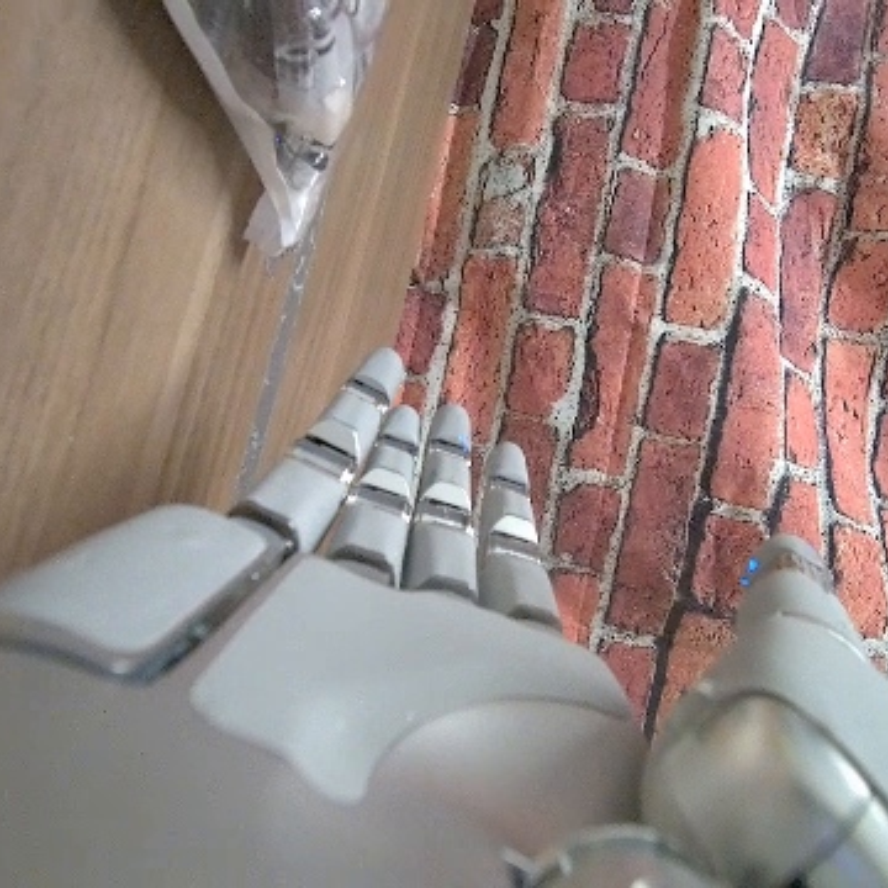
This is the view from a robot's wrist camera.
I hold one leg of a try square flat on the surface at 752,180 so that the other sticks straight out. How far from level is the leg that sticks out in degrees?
32°
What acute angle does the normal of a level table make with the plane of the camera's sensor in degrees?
5°
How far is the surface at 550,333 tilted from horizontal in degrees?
81°
